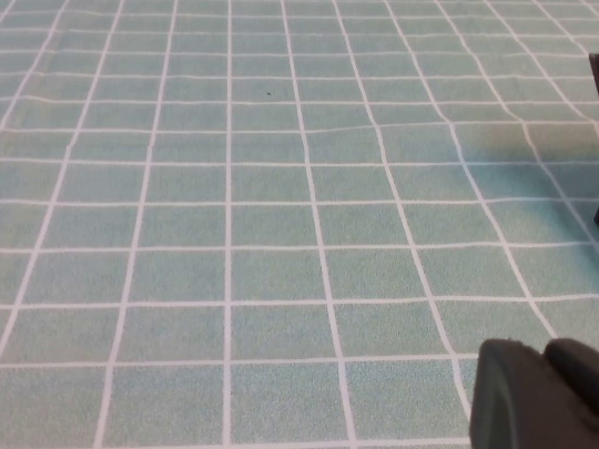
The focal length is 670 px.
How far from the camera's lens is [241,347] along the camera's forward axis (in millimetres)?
290

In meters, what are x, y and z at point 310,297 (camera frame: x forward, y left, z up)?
(0.317, -0.005, -0.035)

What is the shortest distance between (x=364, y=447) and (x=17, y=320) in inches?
6.36

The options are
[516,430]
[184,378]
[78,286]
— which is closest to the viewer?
[516,430]

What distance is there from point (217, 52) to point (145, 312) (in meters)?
0.289

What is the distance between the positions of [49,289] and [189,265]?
0.218 feet

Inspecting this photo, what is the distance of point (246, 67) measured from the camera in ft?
1.688

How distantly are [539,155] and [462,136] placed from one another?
49 millimetres

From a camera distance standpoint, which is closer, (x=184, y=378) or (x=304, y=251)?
(x=184, y=378)

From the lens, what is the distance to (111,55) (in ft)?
1.701

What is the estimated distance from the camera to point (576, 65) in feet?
1.762

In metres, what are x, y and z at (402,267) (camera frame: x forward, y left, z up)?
(0.337, -0.051, -0.022)

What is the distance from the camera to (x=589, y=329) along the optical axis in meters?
0.309

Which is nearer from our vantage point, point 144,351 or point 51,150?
point 144,351

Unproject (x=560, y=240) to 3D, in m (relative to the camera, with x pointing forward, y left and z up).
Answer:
(0.361, -0.137, -0.008)

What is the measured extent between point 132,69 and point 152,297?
0.250m

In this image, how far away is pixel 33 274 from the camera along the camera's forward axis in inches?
12.59

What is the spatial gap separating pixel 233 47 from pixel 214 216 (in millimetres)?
227

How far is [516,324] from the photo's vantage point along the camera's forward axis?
31.0 cm

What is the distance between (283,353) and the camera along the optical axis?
0.289 m

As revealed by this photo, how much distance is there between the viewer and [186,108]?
0.459 meters

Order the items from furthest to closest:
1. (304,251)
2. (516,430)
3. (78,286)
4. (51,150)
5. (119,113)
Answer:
(119,113) > (51,150) > (304,251) > (78,286) > (516,430)
